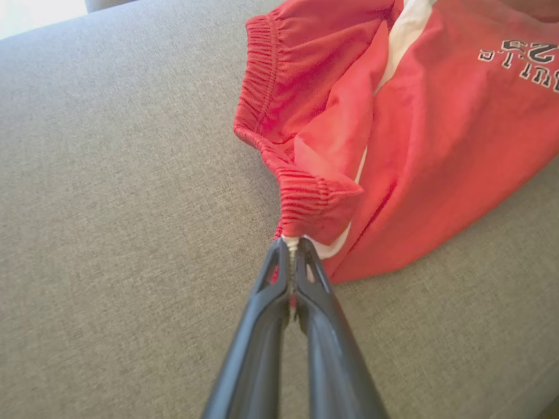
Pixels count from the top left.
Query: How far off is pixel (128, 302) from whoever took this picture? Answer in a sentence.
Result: Seen from the camera, pixel (128, 302) lies at a depth of 13.8 centimetres.
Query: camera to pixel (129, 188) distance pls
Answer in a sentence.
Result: Measured from the camera, pixel (129, 188) is 16.6 centimetres away.
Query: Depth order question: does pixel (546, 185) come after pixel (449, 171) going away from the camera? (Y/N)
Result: Y
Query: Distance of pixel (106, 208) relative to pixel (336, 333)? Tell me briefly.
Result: Straight-line distance, pixel (336, 333) to pixel (106, 208): 14.7 centimetres.
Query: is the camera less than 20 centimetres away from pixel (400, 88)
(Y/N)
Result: Y
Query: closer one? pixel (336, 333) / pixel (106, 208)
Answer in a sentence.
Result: In this photo, of pixel (336, 333) and pixel (106, 208), the one closer to the camera is pixel (336, 333).
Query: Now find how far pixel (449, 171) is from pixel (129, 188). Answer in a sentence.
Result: The 3D distance between pixel (129, 188) and pixel (449, 171) comes to 17.3 centimetres.
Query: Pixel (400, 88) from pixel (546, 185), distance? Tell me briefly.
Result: Straight-line distance, pixel (400, 88) to pixel (546, 185): 11.9 centimetres.
